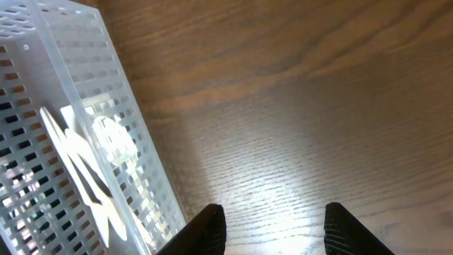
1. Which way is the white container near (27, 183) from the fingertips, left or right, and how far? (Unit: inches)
Just about 9.2 in left.
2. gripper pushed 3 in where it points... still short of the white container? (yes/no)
yes
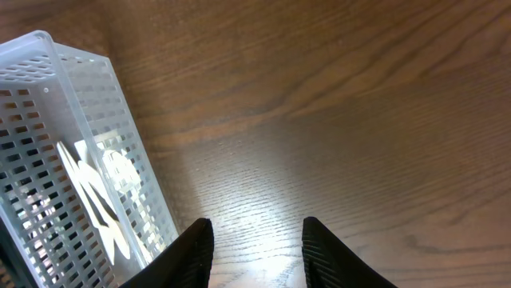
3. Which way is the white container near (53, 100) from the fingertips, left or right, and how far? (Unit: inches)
Just about 9.5 in left.
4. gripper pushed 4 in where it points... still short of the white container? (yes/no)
yes
